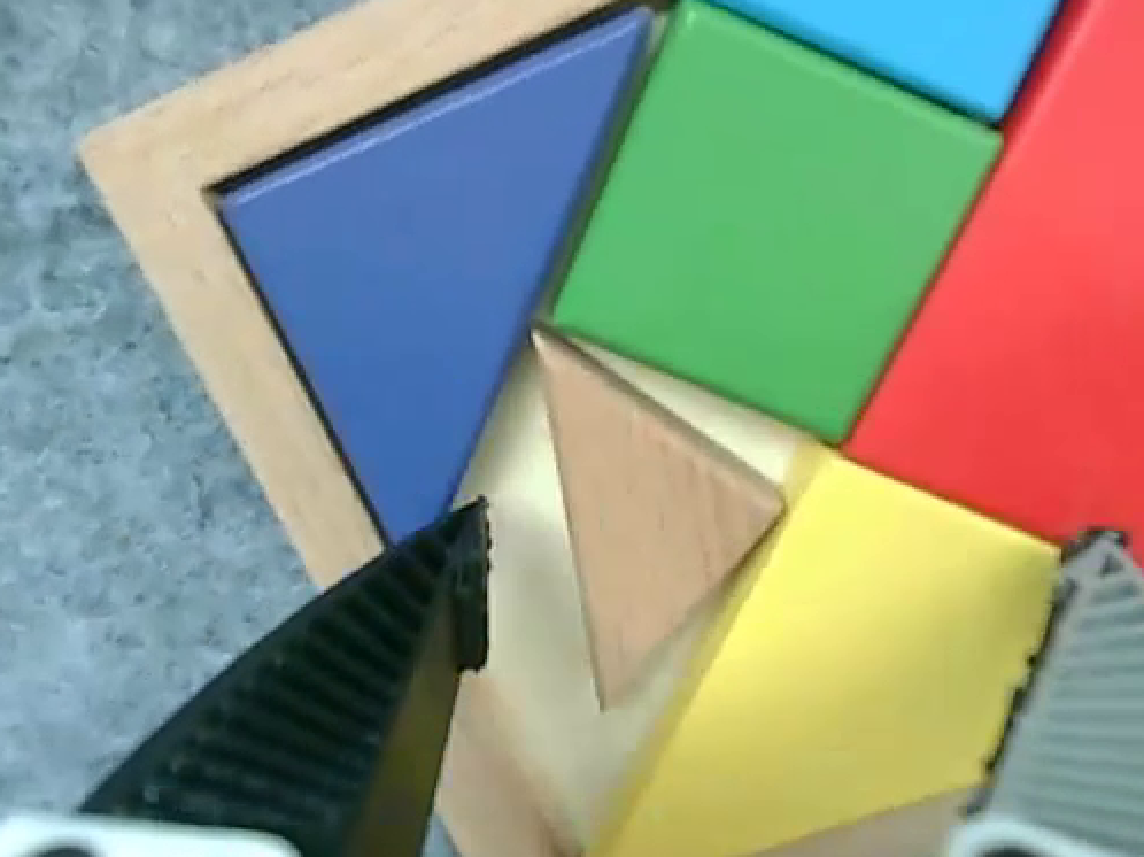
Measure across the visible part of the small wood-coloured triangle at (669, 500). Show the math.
Physical span ≈ 2.4 cm
Opposite edges: (568, 519), (769, 482)
Span in the image = √((769 - 568)² + (519 - 482)²) = 204 px
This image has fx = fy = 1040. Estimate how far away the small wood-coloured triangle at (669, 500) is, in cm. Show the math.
Distance from the camera = focal length × physical span / span in the image = 1040 × 2.4 / 204 = 12.2 cm
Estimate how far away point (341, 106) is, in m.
0.105
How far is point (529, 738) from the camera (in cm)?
13.6
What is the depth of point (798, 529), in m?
0.118
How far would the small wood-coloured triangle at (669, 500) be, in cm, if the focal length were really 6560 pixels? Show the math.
Distance from the camera = focal length × physical span / span in the image = 6560 × 2.4 / 204 = 77.2 cm
